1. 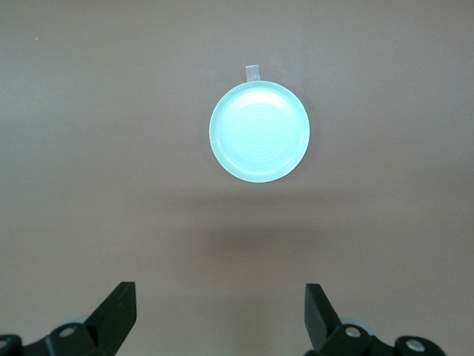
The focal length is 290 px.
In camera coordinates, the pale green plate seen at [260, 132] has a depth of fifty-four centimetres.
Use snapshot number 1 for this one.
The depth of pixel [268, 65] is fifty-one centimetres.
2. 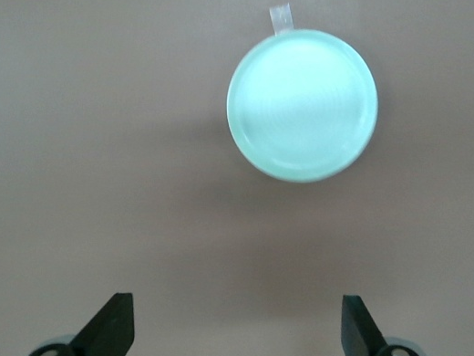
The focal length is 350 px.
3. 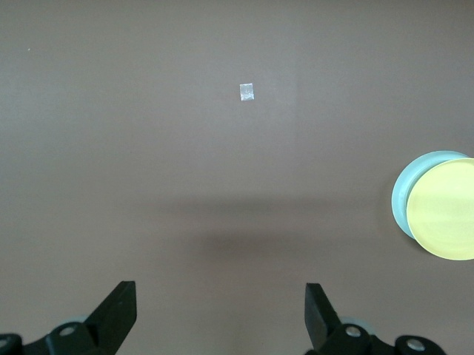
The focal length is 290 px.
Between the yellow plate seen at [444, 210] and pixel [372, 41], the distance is thirty-four centimetres.
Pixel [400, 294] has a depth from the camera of fifty-eight centimetres.
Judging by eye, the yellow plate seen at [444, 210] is fifty-three centimetres from the camera.
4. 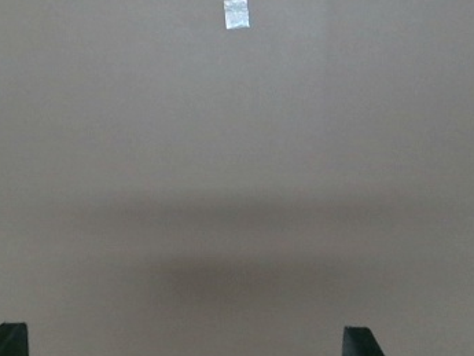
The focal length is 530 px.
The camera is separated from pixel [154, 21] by fifty-three centimetres.
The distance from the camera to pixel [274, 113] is fifty-five centimetres.
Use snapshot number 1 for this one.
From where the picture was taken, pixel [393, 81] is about fifty centimetres away.
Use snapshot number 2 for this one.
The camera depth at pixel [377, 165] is forty-five centimetres.
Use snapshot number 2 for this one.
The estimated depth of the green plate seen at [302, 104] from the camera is forty-four centimetres.
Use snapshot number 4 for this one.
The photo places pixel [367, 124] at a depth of fifty-five centimetres.
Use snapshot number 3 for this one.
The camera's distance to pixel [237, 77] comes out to fifty-two centimetres.
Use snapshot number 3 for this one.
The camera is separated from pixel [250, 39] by fifty-one centimetres.
